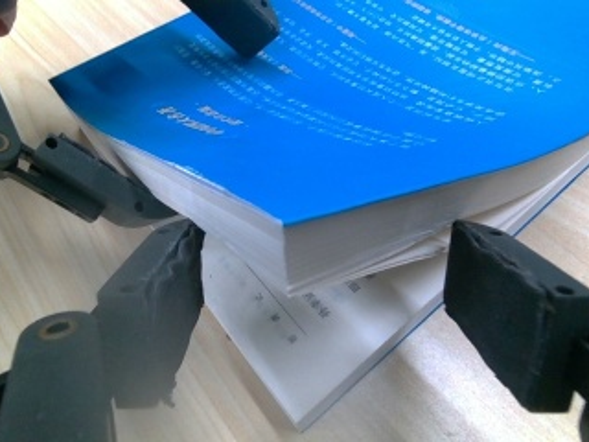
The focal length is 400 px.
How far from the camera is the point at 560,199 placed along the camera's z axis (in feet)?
0.53

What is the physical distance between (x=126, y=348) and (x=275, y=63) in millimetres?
135

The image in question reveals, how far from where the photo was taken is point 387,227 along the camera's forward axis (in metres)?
0.08

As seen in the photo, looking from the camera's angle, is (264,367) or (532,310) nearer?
(532,310)

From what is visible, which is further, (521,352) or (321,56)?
(321,56)

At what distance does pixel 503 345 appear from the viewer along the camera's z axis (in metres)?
0.08

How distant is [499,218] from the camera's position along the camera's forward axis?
112 mm

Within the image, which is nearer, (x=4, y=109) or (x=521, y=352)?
(x=521, y=352)

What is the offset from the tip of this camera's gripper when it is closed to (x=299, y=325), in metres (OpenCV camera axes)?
(-0.006, 0.029, 0.025)

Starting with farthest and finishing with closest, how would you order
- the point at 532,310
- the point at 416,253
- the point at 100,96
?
the point at 100,96 > the point at 416,253 > the point at 532,310

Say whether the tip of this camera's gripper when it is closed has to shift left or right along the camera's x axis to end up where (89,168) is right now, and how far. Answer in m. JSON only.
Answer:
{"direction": "left", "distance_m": 0.066}

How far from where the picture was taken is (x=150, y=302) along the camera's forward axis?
2.60 inches

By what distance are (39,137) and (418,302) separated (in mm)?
189

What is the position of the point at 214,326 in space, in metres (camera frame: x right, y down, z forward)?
(-0.028, 0.037, 0.140)

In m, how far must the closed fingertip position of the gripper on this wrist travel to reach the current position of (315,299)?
0.03

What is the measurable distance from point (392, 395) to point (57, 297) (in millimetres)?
125

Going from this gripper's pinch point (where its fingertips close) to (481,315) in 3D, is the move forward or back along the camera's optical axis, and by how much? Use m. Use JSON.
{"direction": "back", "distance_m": 0.029}

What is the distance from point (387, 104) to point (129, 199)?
3.42 inches

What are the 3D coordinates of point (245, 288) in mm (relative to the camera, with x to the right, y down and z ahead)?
(-18, 24, 145)

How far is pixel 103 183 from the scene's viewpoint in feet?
0.38

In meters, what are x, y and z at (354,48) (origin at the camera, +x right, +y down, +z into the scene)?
(0.025, -0.072, 0.168)

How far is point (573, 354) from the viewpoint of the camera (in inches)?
2.64

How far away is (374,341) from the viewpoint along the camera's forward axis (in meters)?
0.13

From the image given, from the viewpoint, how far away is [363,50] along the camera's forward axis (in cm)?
16.6

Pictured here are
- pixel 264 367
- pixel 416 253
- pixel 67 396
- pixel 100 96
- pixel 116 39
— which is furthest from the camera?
pixel 116 39

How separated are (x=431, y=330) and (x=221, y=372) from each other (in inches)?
2.83
